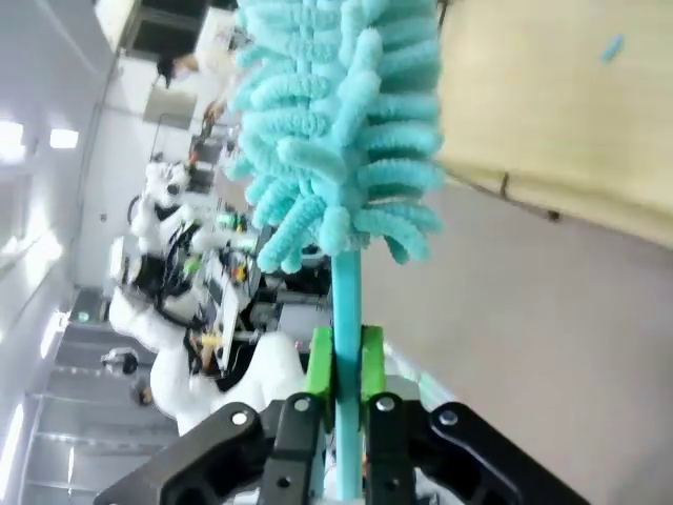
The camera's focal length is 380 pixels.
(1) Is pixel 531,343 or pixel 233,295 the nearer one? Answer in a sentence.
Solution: The closer one is pixel 531,343.
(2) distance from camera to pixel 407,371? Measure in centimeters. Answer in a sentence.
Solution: Pixel 407,371 sits about 102.0 cm away.
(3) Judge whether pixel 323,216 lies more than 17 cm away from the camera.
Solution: no
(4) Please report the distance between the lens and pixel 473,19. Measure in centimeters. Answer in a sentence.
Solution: The camera is 31.8 cm from pixel 473,19.
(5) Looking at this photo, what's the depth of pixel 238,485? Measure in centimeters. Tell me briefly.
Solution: Roughly 9.3 cm from the viewpoint.
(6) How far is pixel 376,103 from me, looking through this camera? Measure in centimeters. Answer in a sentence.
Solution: I'd say 10.3 cm.
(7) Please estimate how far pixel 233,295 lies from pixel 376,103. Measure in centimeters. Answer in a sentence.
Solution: My estimate is 243.3 cm.
